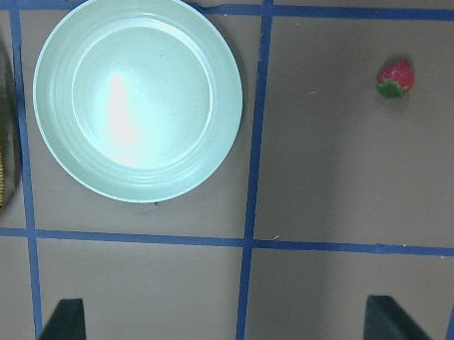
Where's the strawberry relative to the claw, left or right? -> right
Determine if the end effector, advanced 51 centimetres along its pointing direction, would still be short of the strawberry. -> no
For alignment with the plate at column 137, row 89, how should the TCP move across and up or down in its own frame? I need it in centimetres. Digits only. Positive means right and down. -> -7.0, -7.7
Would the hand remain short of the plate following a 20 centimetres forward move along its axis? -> yes
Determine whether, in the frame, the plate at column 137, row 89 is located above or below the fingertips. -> above
